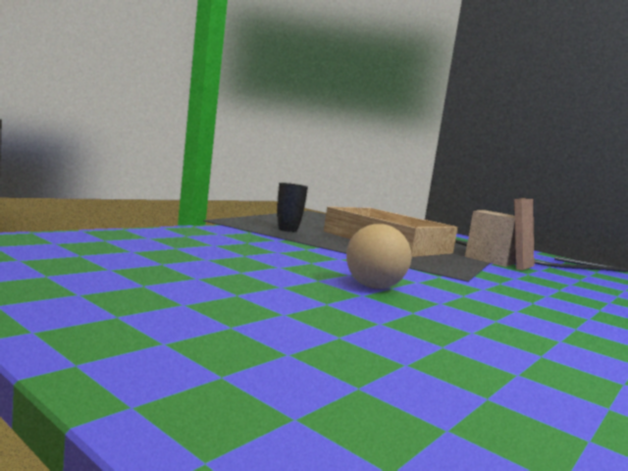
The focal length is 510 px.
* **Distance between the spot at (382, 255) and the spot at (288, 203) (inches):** 12.3 inches
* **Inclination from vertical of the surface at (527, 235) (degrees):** 12 degrees
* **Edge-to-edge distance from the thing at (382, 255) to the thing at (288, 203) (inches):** 9.7 inches
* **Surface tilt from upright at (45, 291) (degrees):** 90 degrees
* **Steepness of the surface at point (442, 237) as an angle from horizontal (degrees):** 90 degrees
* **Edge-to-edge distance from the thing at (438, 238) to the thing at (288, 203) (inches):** 1.8 inches
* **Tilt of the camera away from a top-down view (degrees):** 81 degrees
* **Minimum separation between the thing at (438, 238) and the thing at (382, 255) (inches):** 6.8 inches
